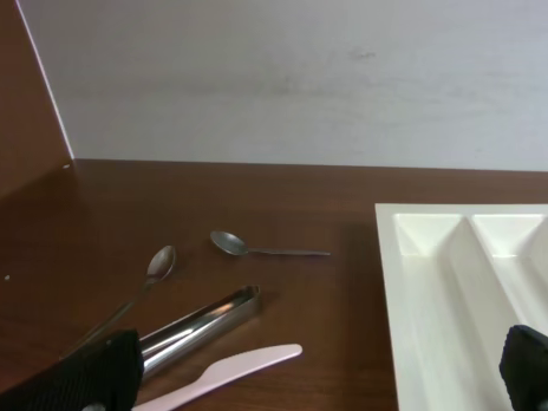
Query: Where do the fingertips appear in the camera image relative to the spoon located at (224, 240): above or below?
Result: below
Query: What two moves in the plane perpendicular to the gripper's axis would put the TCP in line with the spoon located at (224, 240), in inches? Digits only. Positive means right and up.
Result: [-4.3, -5.5]
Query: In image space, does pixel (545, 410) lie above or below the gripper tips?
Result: below
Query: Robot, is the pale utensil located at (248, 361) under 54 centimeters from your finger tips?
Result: yes
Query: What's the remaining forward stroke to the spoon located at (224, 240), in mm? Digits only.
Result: 295
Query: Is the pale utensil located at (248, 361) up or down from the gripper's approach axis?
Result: down
